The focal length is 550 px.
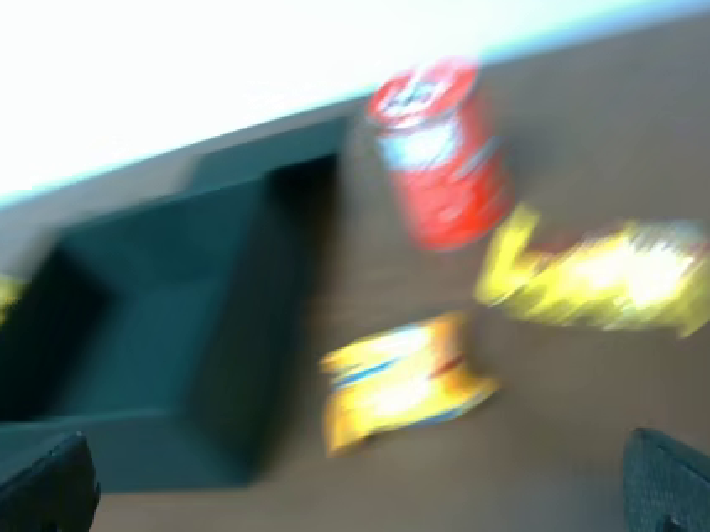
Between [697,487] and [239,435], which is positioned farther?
[239,435]

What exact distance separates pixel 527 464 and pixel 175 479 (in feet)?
0.601

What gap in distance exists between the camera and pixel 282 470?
0.288 m

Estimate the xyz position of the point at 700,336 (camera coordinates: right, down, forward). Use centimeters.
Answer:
(16.2, 3.3, 25.4)

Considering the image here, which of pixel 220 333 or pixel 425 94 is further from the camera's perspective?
pixel 425 94

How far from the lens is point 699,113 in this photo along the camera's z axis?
1.211ft

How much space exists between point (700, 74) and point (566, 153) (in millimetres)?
117

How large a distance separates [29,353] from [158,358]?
0.289 ft

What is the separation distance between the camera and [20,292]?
38.7 cm

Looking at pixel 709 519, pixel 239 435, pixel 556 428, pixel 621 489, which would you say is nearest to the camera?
pixel 709 519

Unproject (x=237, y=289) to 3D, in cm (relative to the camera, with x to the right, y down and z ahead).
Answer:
(-6.4, 1.3, 29.6)

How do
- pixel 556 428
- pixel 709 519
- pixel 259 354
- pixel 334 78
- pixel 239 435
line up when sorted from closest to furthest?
pixel 709 519 < pixel 556 428 < pixel 239 435 < pixel 259 354 < pixel 334 78

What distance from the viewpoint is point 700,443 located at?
0.221 meters

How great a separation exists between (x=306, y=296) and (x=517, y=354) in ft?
0.495

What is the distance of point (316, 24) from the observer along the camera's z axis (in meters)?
0.594

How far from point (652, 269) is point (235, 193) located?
0.260m

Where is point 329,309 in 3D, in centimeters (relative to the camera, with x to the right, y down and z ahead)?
(-1.7, 2.9, 36.7)

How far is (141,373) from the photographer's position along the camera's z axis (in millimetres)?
393

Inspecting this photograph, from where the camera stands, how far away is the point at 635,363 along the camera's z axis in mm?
257

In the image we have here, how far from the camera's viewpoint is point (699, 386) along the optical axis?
0.780ft

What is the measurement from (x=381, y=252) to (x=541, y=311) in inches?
5.05

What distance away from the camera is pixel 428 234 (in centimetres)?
37.4
